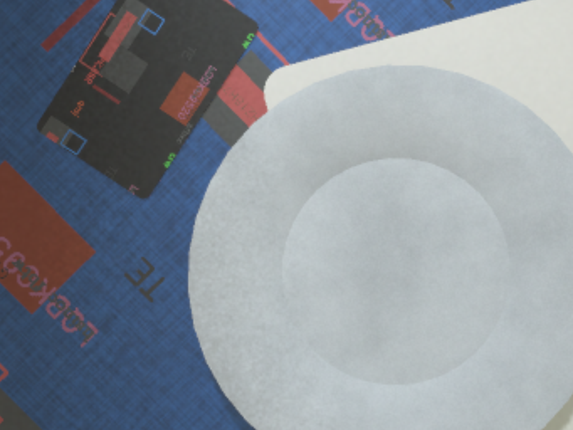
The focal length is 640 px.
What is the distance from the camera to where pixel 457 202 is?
0.833 ft

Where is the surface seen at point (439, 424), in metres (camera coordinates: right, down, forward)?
(0.061, 0.083, 0.256)

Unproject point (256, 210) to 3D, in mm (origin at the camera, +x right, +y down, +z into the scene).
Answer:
(-12, -2, 251)

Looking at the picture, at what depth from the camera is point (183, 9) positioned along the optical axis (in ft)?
0.84

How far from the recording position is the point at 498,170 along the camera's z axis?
24.7 cm

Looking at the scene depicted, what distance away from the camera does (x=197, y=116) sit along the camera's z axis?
259mm

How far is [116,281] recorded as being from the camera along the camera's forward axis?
26.8 centimetres

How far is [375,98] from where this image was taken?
0.797 ft

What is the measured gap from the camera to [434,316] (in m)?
0.26

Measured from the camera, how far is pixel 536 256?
0.25m
